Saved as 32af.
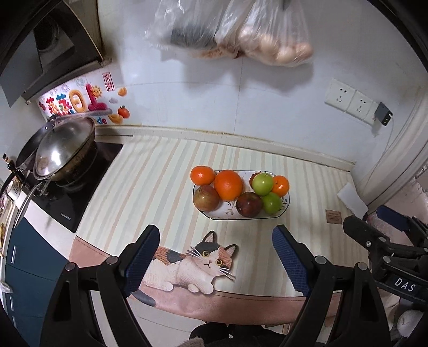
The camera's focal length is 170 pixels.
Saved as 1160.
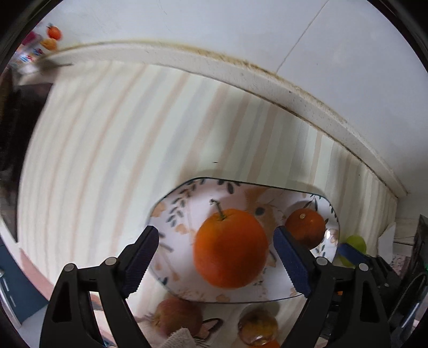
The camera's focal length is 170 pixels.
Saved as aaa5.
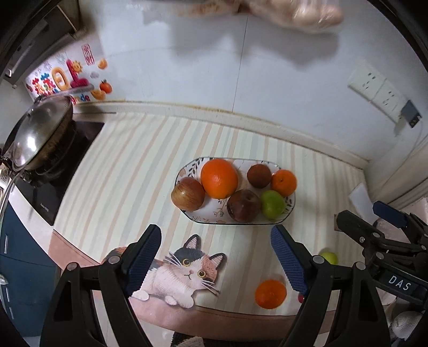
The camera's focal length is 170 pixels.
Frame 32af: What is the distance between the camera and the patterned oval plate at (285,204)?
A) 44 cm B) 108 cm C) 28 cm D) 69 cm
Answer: A)
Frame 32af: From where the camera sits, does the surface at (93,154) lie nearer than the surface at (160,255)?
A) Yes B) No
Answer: B)
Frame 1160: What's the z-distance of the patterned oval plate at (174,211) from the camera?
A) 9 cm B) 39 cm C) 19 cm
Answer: C)
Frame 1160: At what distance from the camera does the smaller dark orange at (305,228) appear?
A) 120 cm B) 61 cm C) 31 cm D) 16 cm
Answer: D)
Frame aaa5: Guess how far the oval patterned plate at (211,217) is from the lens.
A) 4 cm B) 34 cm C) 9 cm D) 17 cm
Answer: B)
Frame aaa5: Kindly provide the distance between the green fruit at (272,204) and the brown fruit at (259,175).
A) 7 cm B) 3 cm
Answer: A)
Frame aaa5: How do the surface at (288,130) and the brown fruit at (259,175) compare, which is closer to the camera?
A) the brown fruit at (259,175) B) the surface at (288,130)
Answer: A)
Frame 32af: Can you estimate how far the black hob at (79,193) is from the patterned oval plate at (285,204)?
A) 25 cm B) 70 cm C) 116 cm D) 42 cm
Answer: B)
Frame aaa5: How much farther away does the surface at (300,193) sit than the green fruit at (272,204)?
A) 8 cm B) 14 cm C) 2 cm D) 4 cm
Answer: A)
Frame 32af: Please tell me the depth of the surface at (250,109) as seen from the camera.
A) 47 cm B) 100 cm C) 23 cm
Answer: A)
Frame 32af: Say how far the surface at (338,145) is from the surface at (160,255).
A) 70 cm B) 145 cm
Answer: A)
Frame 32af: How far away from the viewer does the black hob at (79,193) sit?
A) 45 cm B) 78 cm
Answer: A)
